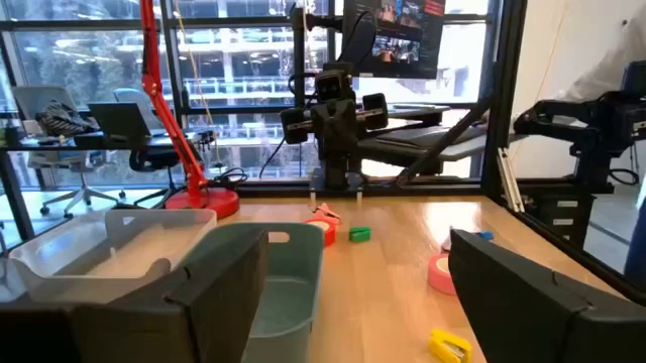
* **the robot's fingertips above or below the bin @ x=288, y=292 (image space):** Above.
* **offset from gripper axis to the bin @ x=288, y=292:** Left 2in, then down 8in.
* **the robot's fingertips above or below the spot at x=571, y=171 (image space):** Below.
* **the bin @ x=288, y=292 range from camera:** 16in.
